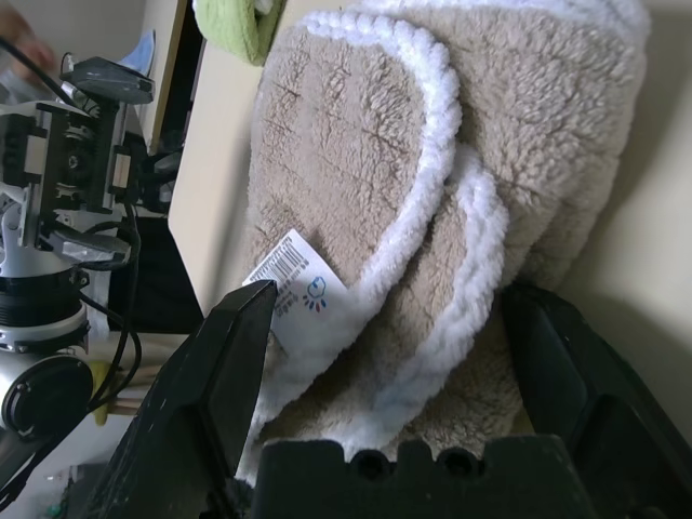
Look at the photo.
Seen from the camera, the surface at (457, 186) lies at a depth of 11 centimetres.
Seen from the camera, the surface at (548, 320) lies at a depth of 9 centimetres.
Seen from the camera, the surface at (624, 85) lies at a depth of 9 centimetres.
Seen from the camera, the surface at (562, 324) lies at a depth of 9 centimetres.
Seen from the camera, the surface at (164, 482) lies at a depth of 7 centimetres.
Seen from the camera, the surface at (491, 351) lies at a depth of 12 centimetres.
